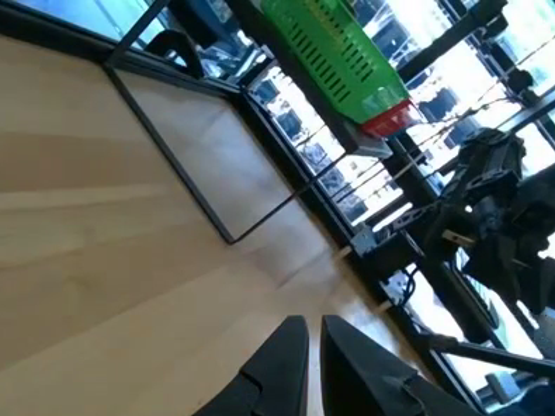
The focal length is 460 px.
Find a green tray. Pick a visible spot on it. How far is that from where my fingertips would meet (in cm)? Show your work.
Where the fingertips would meet: at (310, 337), depth ~ 11.0 cm
Green tray: at (350, 69), depth ~ 38.5 cm
Forward = object depth - fingertip depth = 38.5 - 11.0 = 27.5 cm
Right of the fingertips ~ 6.0 cm
Down from the fingertips ~ -17.9 cm
Distance = sqrt(forward**2 + right**2 + down**2) = sqrt(27.5**2 + 6.0**2 + (-17.9)**2) = 33.4 cm
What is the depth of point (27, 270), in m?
0.242
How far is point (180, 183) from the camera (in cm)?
43.9
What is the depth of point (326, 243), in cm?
69.7
